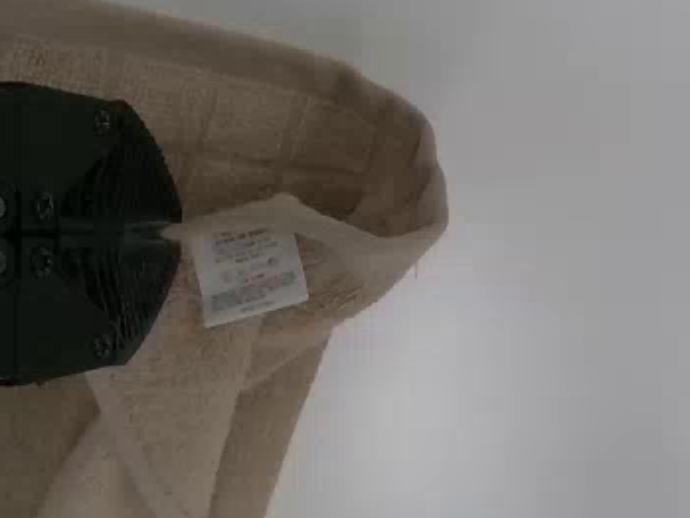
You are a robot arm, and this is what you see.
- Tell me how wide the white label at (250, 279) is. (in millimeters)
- It's about 34 mm across.
